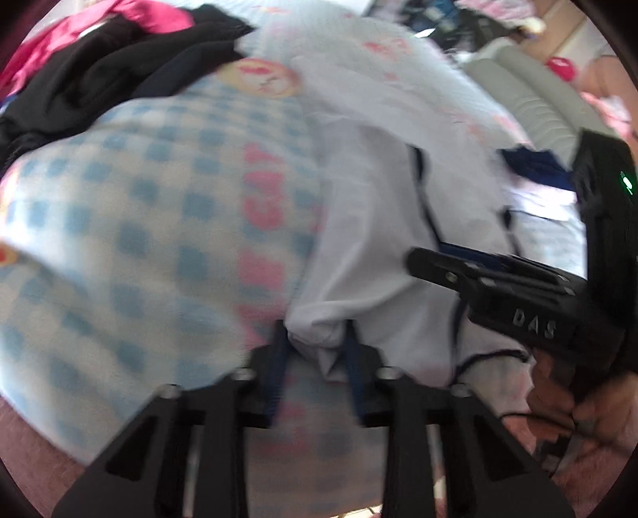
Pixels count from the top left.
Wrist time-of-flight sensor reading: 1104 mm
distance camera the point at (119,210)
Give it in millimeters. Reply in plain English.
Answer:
86 millimetres from the camera.
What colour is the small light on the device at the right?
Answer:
Green.
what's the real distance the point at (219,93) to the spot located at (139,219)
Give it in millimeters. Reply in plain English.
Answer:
About 164 millimetres.
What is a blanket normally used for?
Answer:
Keeping warm in bed.
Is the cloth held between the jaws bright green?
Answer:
No, it's white.
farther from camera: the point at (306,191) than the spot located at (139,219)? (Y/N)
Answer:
Y
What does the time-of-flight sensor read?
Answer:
The time-of-flight sensor reads 1104 mm.
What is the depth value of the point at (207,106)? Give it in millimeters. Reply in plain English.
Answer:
151 millimetres, roughly.
